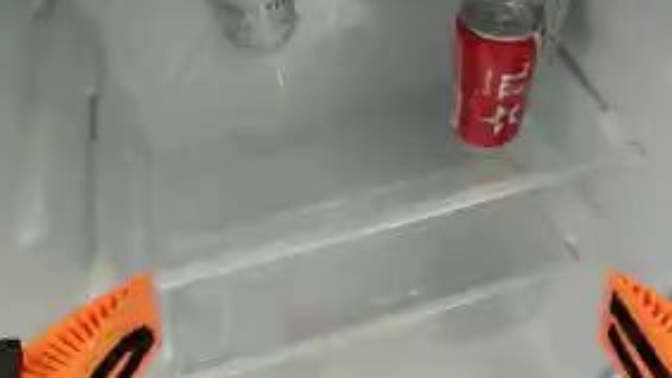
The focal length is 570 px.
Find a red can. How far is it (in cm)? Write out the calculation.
Location: (497, 22)
Edge pixels: (458, 67), (534, 69)
Apparent span = sqrt((534 - 458)**2 + (69 - 67)**2) = 76 px
Real span ~ 4.8 cm
Depth = focal length * real span / apparent span = 570 * 4.8 / 76 = 36.0 cm
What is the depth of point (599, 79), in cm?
44.4
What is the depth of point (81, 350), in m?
0.140
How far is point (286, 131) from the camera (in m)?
0.634
